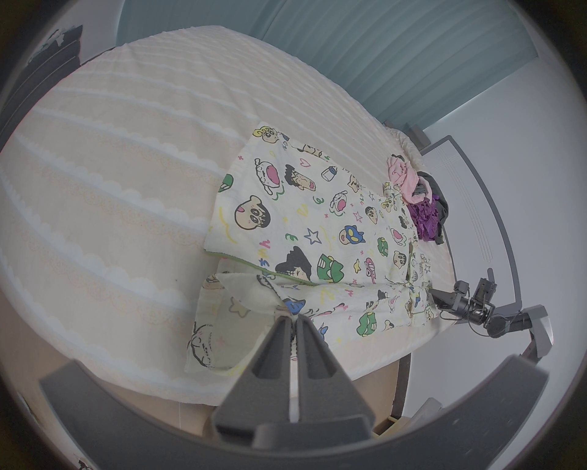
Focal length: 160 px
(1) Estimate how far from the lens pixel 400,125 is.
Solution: 128 centimetres.
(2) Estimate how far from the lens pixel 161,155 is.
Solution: 15 centimetres.
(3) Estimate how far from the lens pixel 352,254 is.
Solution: 25 centimetres.
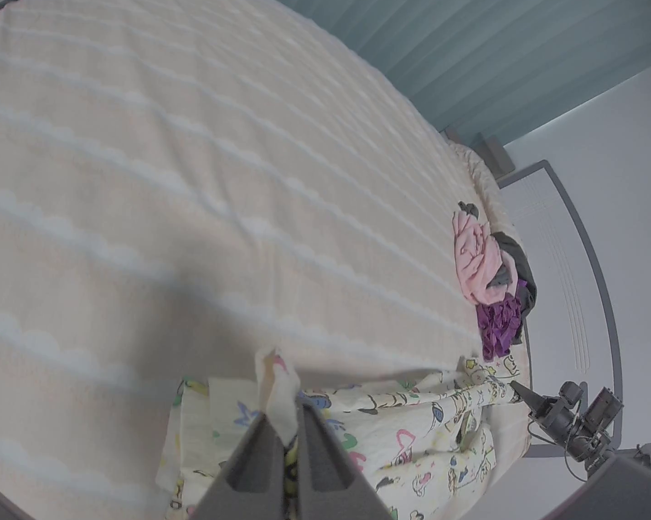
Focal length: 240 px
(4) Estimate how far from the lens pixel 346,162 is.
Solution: 36 centimetres.
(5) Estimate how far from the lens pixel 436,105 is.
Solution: 124 centimetres.
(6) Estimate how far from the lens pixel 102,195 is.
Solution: 13 centimetres.
